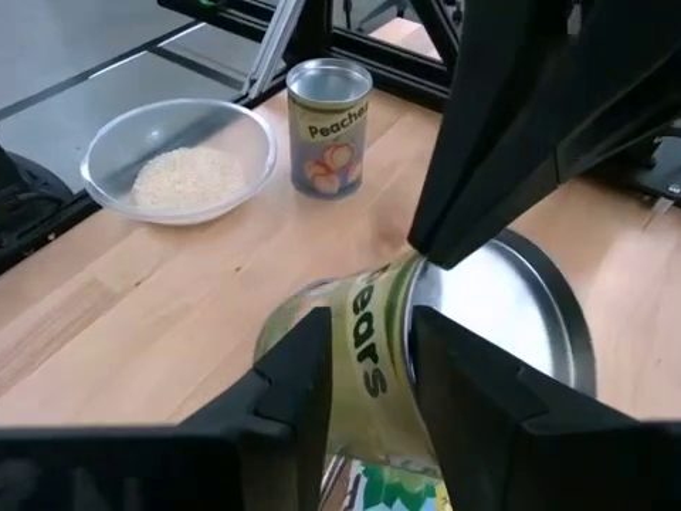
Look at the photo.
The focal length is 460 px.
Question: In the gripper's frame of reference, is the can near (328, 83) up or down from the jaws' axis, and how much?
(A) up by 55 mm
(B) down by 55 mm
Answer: A

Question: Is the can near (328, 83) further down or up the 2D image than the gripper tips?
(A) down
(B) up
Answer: B

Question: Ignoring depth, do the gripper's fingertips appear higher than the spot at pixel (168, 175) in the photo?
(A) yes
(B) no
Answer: B

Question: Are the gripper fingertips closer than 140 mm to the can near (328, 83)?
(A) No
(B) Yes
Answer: A

